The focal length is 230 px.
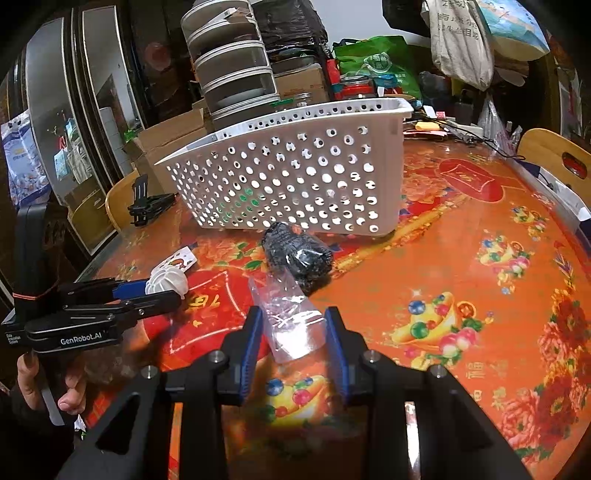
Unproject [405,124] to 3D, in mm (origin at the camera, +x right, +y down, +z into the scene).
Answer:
(283, -326, 454)

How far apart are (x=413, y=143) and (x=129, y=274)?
2.072ft

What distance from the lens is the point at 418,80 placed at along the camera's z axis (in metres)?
0.725

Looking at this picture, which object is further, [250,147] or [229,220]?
[229,220]

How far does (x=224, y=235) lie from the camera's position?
0.993 feet

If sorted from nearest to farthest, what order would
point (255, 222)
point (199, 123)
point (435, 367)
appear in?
point (435, 367) → point (255, 222) → point (199, 123)

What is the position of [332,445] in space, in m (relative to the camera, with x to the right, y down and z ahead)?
(0.023, 0.110, 0.095)

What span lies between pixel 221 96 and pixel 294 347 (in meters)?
0.753

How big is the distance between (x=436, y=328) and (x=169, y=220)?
466 mm

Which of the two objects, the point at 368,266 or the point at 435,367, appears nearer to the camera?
the point at 435,367

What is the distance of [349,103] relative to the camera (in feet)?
0.922

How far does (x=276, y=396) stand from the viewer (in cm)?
12.8

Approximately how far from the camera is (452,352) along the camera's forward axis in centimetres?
11.4

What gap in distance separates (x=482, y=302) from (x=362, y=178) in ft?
0.466

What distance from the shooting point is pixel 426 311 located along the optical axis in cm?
14.5

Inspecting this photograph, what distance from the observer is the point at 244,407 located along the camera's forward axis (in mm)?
125

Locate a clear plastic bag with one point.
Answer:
(292, 325)

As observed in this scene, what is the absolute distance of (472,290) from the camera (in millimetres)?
142
